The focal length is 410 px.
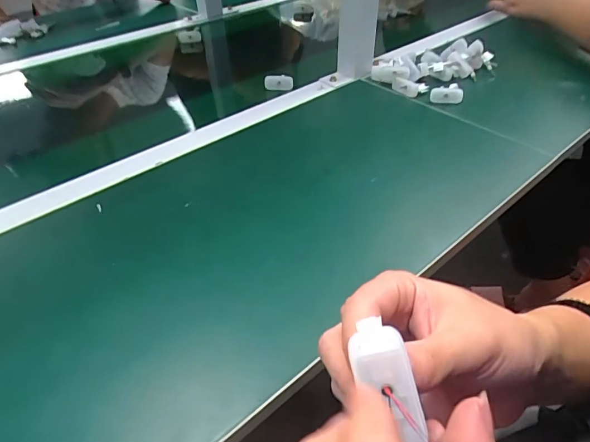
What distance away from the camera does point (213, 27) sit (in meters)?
0.89

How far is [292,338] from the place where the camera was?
60.5cm

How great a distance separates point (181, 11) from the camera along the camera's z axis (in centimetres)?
98.3

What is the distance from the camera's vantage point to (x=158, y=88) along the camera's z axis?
1.13 metres

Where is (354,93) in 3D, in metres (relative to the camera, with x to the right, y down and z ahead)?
(0.087, -0.186, 0.597)

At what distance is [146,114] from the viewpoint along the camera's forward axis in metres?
1.20

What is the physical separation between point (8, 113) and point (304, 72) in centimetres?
77.6

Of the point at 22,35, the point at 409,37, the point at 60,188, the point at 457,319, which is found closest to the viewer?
the point at 457,319

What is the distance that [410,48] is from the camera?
2.254 ft

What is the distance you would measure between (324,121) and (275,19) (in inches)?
22.22

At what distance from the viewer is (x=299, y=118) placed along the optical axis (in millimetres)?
575

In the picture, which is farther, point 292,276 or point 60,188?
point 292,276

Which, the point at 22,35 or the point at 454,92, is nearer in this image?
the point at 454,92

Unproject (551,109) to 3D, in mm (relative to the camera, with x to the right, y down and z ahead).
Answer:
(363, -158, 581)

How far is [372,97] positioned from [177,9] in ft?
2.10

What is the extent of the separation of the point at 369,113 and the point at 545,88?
0.26m

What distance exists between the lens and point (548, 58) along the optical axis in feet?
2.13

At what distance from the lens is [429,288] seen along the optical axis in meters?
0.21

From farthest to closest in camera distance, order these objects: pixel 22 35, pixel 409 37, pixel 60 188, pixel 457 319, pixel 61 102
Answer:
1. pixel 409 37
2. pixel 61 102
3. pixel 22 35
4. pixel 60 188
5. pixel 457 319

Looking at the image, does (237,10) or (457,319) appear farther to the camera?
(237,10)

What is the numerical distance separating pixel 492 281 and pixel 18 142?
1.32 meters

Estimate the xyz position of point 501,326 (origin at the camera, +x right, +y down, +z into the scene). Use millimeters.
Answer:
(99, 51, 197)

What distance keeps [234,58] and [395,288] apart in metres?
1.10
